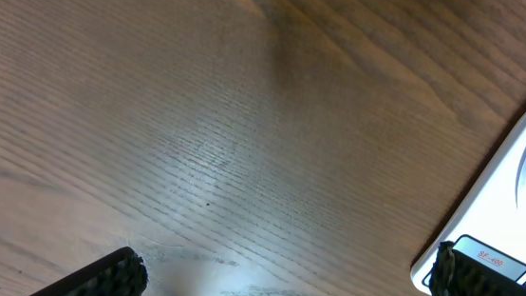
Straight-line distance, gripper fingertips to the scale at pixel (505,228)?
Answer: About 0.213 meters
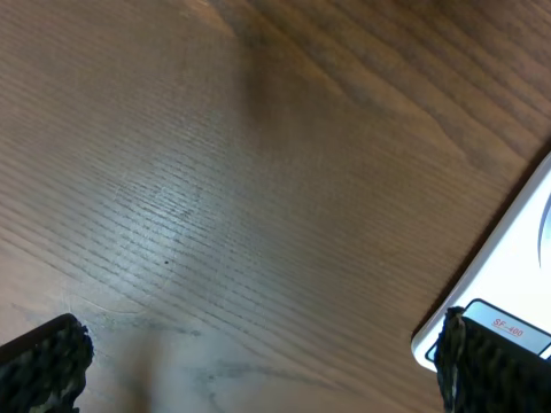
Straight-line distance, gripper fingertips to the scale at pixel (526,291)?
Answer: About 0.212 meters
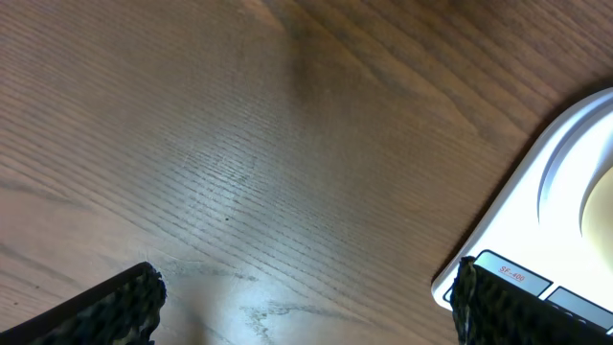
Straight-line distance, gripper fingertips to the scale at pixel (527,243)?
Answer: About 0.213 meters
